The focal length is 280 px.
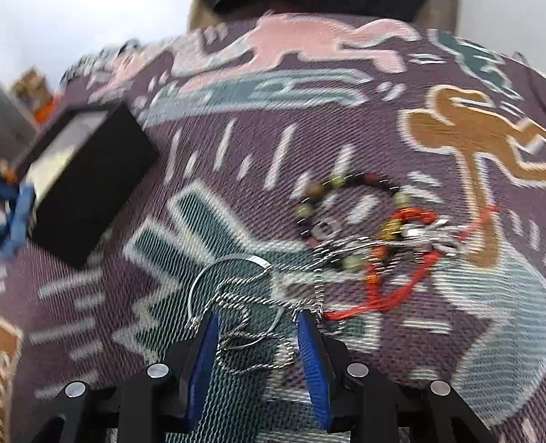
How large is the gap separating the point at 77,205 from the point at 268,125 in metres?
0.150

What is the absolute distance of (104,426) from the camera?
0.050 meters

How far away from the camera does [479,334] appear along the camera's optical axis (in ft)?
0.347

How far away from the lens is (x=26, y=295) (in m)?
0.164

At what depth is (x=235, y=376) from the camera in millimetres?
118

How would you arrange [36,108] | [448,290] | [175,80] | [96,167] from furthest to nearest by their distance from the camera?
[36,108]
[175,80]
[96,167]
[448,290]

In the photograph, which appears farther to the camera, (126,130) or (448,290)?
(126,130)

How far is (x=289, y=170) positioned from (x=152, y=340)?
132 mm

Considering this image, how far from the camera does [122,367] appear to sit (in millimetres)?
125

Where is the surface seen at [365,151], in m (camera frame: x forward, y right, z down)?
(0.180, 0.063, -0.048)

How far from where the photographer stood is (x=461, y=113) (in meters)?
0.190

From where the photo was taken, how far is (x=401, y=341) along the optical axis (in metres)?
0.114

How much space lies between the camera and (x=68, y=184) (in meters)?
0.143

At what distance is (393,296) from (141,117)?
28.0 centimetres

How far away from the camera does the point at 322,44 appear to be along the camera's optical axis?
281 millimetres

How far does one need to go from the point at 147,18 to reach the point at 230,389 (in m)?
1.911

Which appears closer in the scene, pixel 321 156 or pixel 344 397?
pixel 344 397

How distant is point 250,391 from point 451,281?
11.5cm

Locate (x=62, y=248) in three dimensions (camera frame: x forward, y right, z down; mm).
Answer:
(149, -140, 14)

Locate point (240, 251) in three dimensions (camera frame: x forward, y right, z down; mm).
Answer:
(154, -18, 17)

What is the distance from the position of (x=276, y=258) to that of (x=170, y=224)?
0.245ft

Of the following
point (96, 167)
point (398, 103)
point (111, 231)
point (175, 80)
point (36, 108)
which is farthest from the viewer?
point (36, 108)
